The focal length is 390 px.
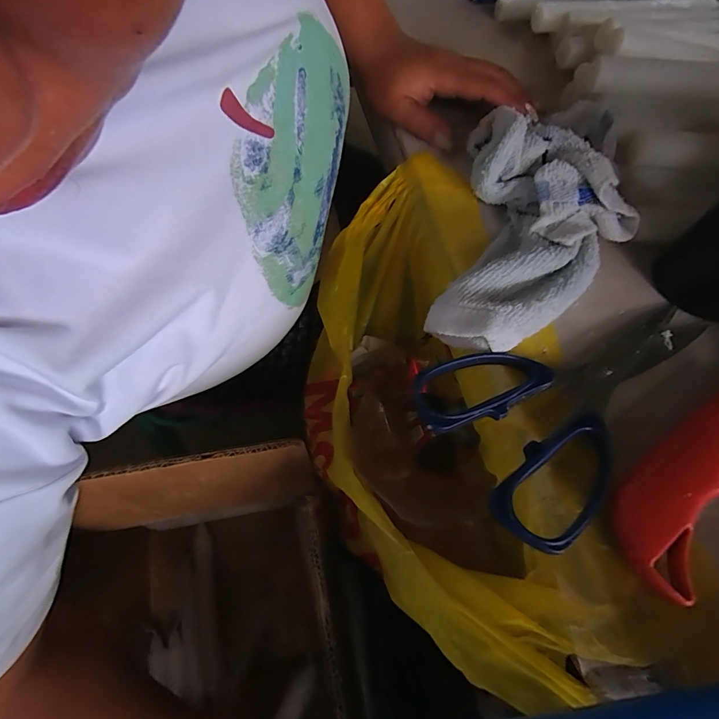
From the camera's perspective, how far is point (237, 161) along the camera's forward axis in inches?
7.92

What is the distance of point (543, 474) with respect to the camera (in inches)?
7.80

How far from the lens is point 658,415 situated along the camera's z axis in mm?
202

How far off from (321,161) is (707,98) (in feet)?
0.988

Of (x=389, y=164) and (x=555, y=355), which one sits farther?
(x=389, y=164)

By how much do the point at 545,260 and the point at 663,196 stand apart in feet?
0.388

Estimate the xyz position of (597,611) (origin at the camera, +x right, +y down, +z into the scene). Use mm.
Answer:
(102, 108, 172)

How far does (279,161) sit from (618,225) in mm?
216

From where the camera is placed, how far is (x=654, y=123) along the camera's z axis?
286 mm

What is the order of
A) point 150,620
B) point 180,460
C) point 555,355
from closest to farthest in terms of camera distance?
1. point 555,355
2. point 180,460
3. point 150,620

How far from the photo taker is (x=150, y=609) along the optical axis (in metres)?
0.508

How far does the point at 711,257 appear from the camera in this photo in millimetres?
250

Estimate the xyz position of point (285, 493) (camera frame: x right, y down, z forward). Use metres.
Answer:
(-0.068, 0.120, 0.353)

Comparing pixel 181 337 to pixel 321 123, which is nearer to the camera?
pixel 181 337

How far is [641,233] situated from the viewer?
0.263 metres

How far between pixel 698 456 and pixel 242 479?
0.285 meters

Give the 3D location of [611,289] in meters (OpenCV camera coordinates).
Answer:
(0.161, -0.045, 0.253)

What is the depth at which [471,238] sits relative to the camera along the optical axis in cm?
27.2

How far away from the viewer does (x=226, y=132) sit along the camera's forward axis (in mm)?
195

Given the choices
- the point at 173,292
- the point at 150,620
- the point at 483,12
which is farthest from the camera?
the point at 150,620

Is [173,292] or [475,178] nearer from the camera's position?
[173,292]

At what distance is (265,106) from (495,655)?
1.019ft

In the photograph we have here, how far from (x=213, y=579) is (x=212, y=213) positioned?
1.703ft
